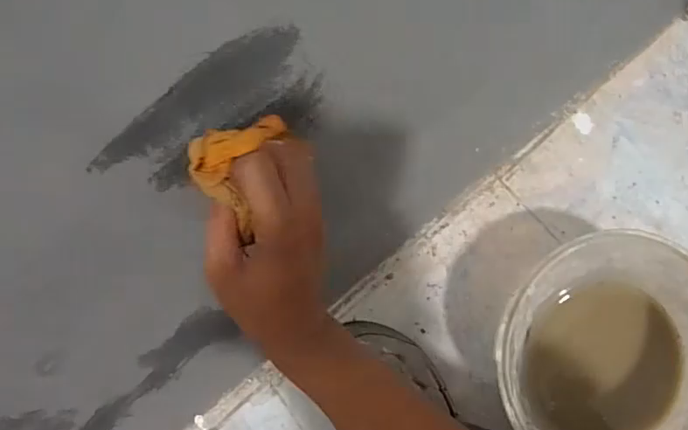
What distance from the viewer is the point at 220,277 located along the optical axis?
344mm

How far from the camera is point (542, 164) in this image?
627mm

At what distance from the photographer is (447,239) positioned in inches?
25.33

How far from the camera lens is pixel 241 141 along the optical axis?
0.337m

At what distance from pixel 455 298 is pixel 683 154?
1.121 ft

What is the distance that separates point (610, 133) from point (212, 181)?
19.62 inches

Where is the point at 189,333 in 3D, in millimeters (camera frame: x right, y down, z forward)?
(-157, 117, 517)

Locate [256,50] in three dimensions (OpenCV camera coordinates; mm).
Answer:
(-52, -104, 320)

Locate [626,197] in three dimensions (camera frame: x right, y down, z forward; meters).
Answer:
(0.334, -0.033, 0.576)

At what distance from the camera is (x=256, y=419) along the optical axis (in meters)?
0.665

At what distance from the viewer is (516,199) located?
626mm

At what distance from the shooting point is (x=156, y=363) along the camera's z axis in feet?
1.708

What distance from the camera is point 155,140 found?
1.059 feet

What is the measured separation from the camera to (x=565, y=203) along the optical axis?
1.978 feet
